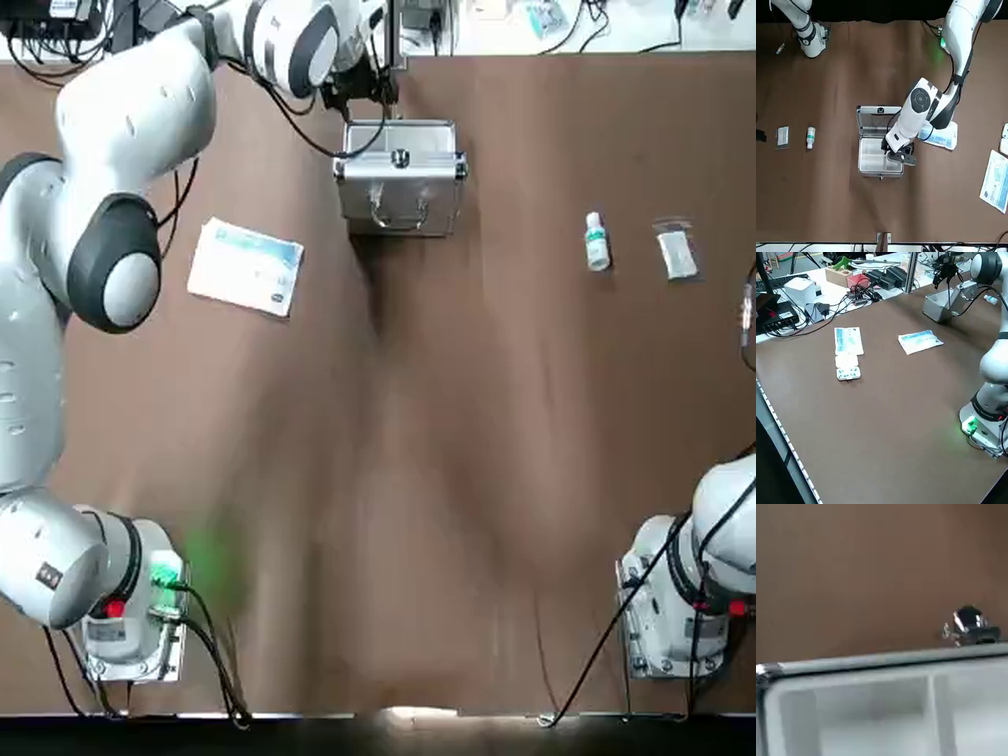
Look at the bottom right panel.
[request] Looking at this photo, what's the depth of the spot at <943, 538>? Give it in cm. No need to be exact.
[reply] approximately 36 centimetres
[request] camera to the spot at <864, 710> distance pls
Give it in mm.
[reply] approximately 260 millimetres
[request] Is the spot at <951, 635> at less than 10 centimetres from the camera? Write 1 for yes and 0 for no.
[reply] 0
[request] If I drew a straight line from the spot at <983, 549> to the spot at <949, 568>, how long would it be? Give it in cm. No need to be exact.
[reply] approximately 3 centimetres
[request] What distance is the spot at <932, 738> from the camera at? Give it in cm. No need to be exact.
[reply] approximately 26 centimetres
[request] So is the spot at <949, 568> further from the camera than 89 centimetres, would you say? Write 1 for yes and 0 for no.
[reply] 0
